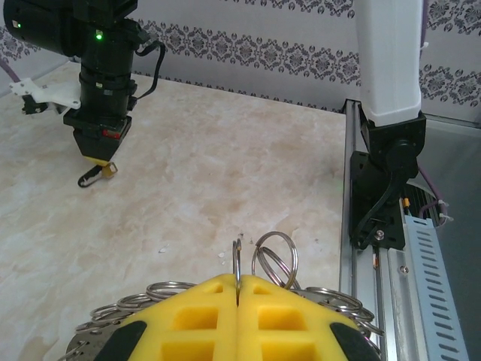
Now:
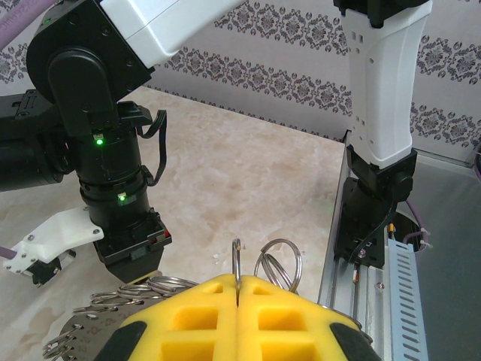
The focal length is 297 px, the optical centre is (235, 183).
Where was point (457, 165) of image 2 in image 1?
[466, 126]
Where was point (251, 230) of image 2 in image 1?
[257, 221]
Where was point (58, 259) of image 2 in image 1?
moved
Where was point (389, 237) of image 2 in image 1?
[405, 213]
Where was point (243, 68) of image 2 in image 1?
[229, 41]
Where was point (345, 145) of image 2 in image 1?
[346, 115]
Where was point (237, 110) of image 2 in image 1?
[226, 88]
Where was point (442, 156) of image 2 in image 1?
[449, 118]
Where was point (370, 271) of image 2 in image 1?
[391, 254]
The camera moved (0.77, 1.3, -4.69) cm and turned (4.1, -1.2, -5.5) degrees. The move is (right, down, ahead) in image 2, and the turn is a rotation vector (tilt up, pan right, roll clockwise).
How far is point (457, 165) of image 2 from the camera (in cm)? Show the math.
In image 1: (466, 126)
Lens distortion: small
Without the rotation = (466, 126) rotated by (-4.1, 1.2, 5.5) degrees = (478, 170)
Disparity in x = 478 - 457 = 21 px
Pixels from centre = 478 - 235 = 243 px
Depth = (focal length * move right - pixels from centre * move ahead) / disparity = (297 * 0.77 - 243 * (-4.69)) / 21 = (228.69 - (-1139.67)) / 21 = 1368.36 / 21 = 65.2 cm
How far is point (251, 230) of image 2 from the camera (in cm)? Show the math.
In image 1: (257, 221)
Lens distortion: small
Without the rotation = (257, 221) rotated by (-4.1, 1.2, 5.5) degrees = (259, 245)
Disparity in y = 245 - 230 = 15 px
Pixels from centre = 245 - 183 = 62 px
Depth = (focal length * move down - pixels from centre * move ahead) / disparity = (297 * 1.3 - 62 * (-4.69)) / 15 = (386.1 - (-290.78)) / 15 = 676.88 / 15 = 45.1 cm
